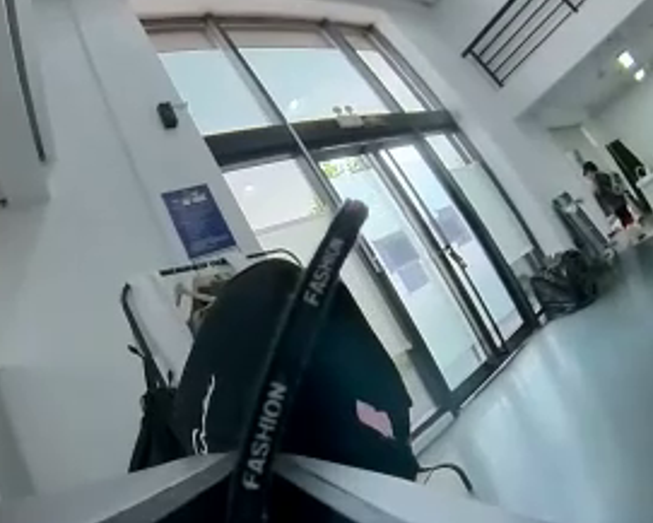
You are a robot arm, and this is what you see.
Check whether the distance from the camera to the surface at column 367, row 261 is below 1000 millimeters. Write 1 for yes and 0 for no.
0

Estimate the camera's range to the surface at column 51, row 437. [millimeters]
roughly 1227 millimeters

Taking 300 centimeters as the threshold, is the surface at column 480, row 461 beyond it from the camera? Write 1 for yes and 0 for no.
0

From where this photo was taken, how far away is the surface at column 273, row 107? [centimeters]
roughly 312.4 centimeters

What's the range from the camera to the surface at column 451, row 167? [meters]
roughly 4.151 meters

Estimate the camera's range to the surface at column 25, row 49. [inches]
roughly 45.0 inches

